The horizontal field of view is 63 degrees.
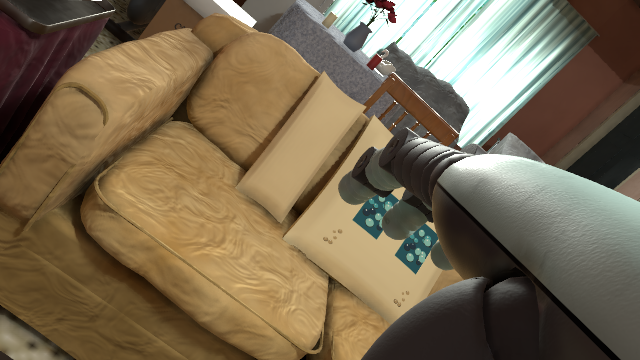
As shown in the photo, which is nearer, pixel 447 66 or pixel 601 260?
pixel 601 260

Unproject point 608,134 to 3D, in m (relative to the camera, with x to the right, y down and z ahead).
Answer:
(2.347, -0.370, 4.270)

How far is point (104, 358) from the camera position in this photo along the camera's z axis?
3.846 feet

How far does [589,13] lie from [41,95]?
14.063 feet

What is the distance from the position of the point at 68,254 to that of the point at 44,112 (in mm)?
306

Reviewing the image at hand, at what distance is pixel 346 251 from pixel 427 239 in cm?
24.9

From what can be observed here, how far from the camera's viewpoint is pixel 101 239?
1037 millimetres

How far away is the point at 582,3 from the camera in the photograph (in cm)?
423.0

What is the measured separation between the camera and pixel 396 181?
178 mm

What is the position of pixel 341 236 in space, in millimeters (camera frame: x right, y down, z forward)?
(58, 152, 1408)

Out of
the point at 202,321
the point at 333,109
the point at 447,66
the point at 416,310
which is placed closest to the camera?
the point at 416,310

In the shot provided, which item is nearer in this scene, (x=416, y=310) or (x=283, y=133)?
(x=416, y=310)

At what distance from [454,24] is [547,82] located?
946 millimetres

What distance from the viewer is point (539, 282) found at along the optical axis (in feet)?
0.23

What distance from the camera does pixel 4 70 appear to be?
101.8cm

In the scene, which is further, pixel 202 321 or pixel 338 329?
pixel 338 329

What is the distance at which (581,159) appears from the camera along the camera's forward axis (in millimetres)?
4336

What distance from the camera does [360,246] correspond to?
55.86 inches

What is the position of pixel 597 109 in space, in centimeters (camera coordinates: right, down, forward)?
(237.0, -60.2, 448.3)

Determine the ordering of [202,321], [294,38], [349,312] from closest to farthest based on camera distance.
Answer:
[202,321] → [349,312] → [294,38]

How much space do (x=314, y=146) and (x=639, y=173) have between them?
302.9 centimetres

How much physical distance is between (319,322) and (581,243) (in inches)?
47.17

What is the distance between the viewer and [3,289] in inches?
44.07
